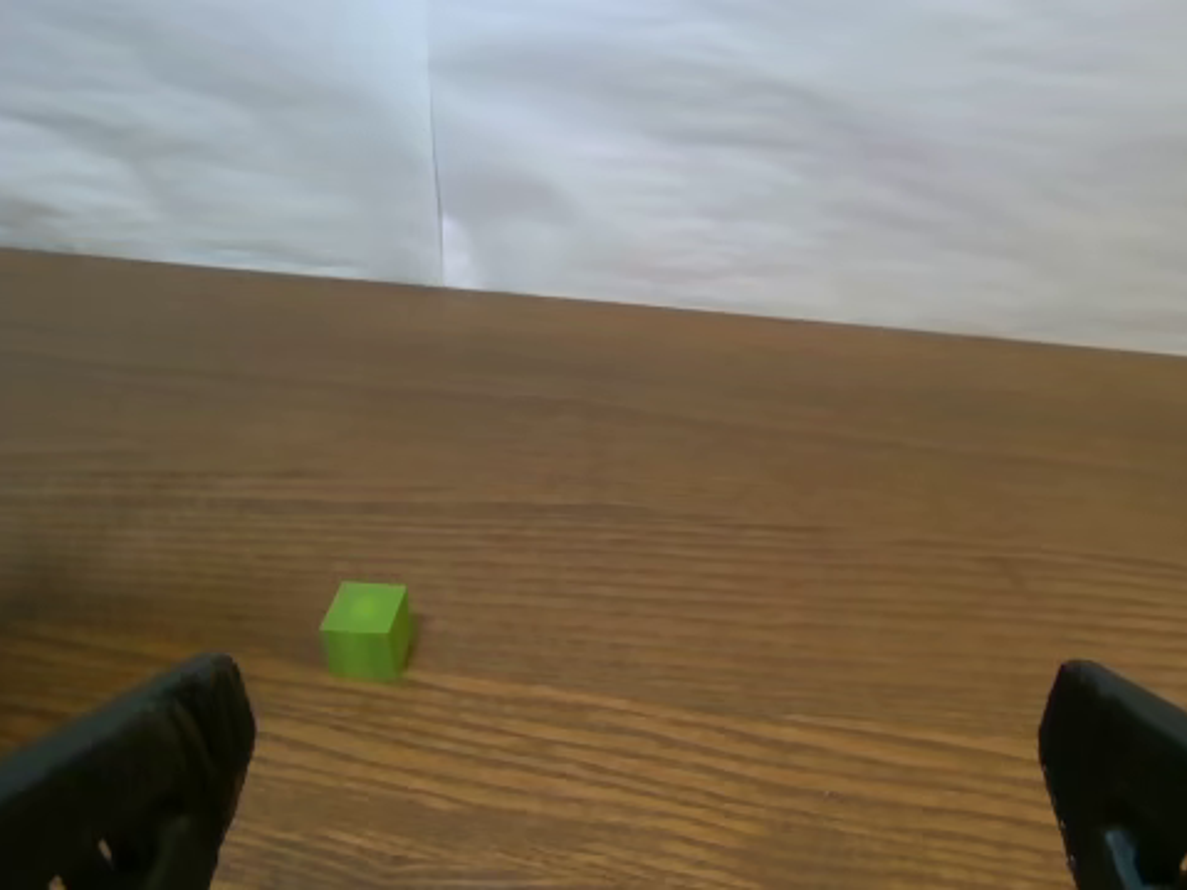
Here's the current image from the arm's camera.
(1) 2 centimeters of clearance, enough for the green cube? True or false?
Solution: false
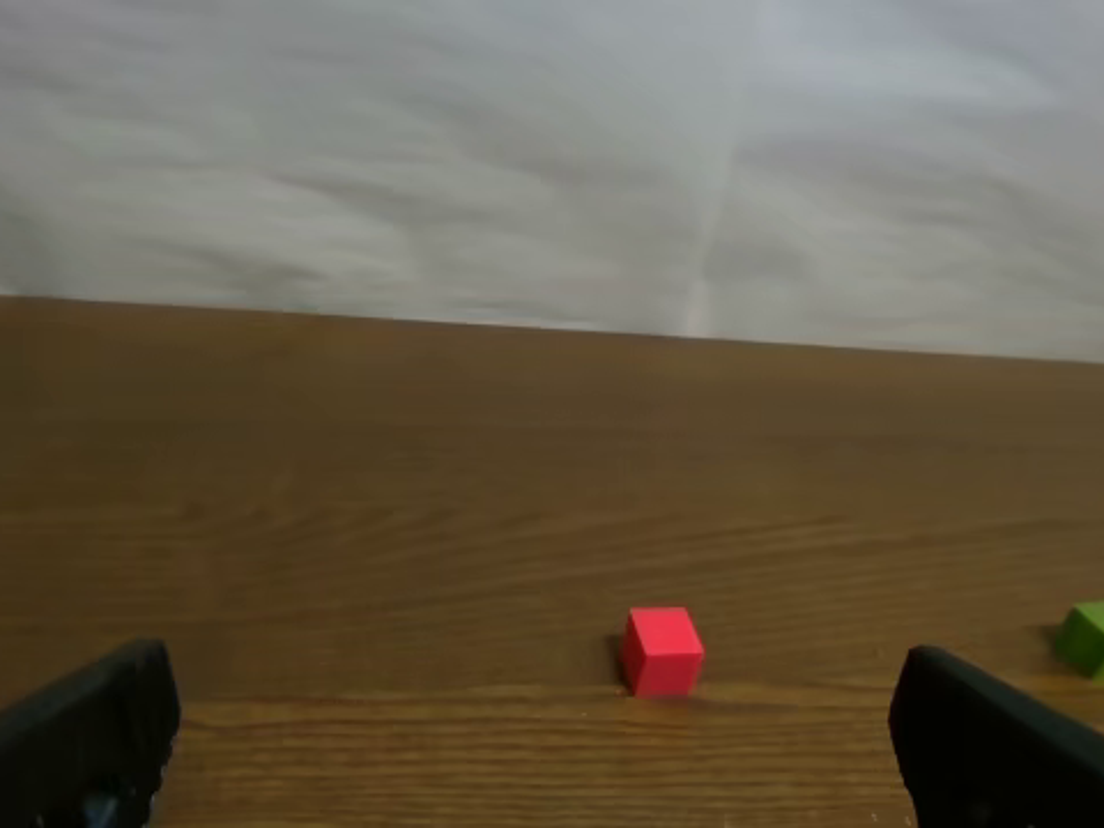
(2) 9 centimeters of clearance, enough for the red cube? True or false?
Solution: true
